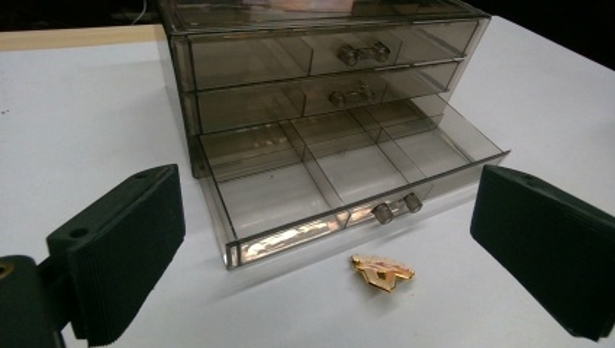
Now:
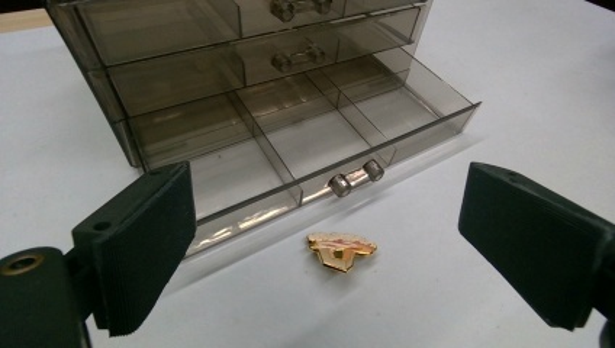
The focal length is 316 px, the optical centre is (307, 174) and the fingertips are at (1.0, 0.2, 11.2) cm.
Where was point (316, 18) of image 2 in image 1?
[374, 64]
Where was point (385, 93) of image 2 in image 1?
[419, 133]
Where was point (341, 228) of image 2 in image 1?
[381, 252]
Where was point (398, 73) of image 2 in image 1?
[432, 116]
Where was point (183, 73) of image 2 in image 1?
[256, 100]
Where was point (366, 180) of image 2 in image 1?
[405, 211]
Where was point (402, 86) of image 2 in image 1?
[435, 128]
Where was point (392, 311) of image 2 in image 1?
[428, 333]
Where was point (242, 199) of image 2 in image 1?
[293, 217]
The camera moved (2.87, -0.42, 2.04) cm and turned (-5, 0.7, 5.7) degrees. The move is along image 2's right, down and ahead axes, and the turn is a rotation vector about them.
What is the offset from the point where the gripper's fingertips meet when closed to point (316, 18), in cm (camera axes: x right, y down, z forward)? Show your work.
Same point in image 1: (374, 64)
Lens distortion: small
With the camera's turn undone = (374, 64) rotated by (5, -0.7, -5.7) degrees = (359, 26)
Parallax in x = 359 - 316 = 43 px
Pixels from centre = 359 - 307 = 52 px
Depth = (focal length × move right - pixels from centre × move ahead) / parallax = (316 × 2.87 - 52 × 2.04) / 43 = (906.92 - 106.08) / 43 = 800.84 / 43 = 18.6 cm
Right of the camera = (x - centre x) × depth / focal length = (316 - 307) × 18.6 / 316 = 0.5 cm
Down from the camera = (y - centre y) × depth / focal length = (18 - 174) × 18.6 / 316 = -9.2 cm
Offset = (right, down, depth) - fingertips = (0.5, -9.2, 18.6) - (1.0, 0.2, 11.2) = (-0.5, -9.4, 7.4) cm
Between the fingers? no
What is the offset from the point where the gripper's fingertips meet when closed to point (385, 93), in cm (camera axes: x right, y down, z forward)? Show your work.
Same point in image 1: (419, 133)
Lens distortion: small
With the camera's turn undone = (419, 133) rotated by (5, -0.7, -5.7) degrees = (410, 94)
Parallax in x = 410 - 385 = 25 px
Pixels from centre = 410 - 307 = 103 px
Depth = (focal length × move right - pixels from centre × move ahead) / parallax = (316 × 2.87 - 103 × 2.04) / 25 = (906.92 - 210.12) / 25 = 696.8 / 25 = 27.9 cm
Right of the camera = (x - centre x) × depth / focal length = (385 - 307) × 27.9 / 316 = 6.9 cm
Down from the camera = (y - centre y) × depth / focal length = (93 - 174) × 27.9 / 316 = -7.2 cm
Offset = (right, down, depth) - fingertips = (6.9, -7.2, 27.9) - (1.0, 0.2, 11.2) = (5.9, -7.4, 16.7) cm
Between the fingers? no
